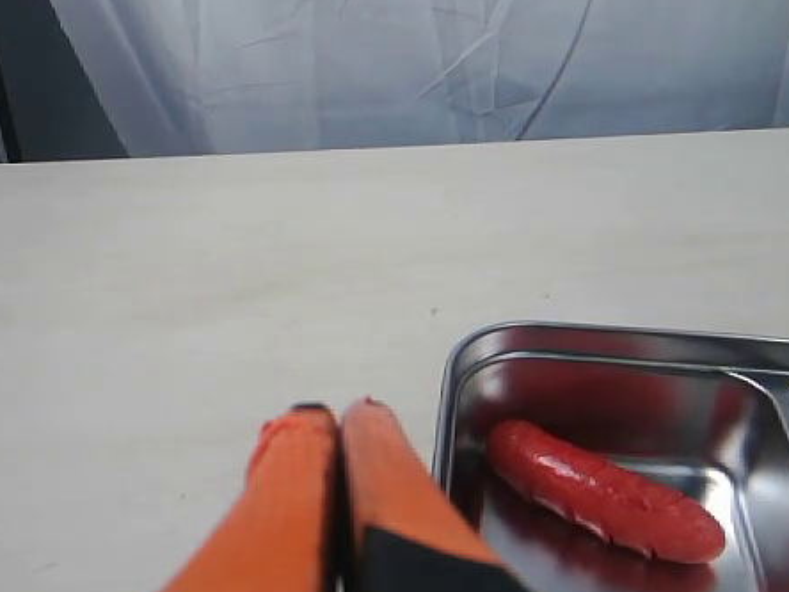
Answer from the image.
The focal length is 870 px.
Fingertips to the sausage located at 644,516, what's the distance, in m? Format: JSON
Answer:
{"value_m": 0.257}
